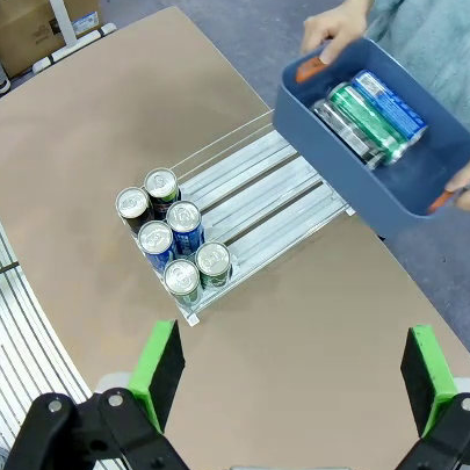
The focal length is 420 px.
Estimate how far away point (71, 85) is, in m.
0.820
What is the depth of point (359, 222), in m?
0.799
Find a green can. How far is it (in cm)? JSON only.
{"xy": [347, 99], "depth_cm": 62.0}
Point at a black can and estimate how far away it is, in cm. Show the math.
Position in the image: (132, 203)
Edges: (121, 218), (148, 197)
Size in pixels = sqrt((148 - 121)^2 + (218 - 197)^2) = 34 px
Physical size ≈ 5.3 cm
Distance from the camera = focal length * physical size / size in pixels = 420 * 5.3 / 34 = 65.5 cm
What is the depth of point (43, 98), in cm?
79.9
